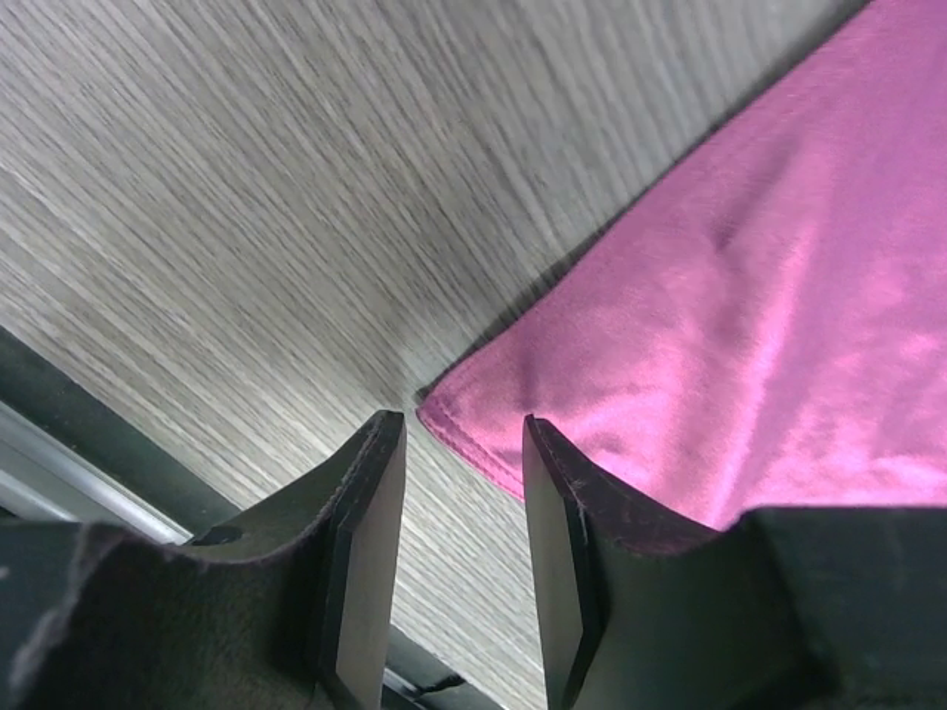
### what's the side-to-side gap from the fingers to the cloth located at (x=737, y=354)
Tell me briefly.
Estimate: 0.076m to the right.

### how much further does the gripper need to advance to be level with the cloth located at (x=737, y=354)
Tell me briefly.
Still 0.020m.

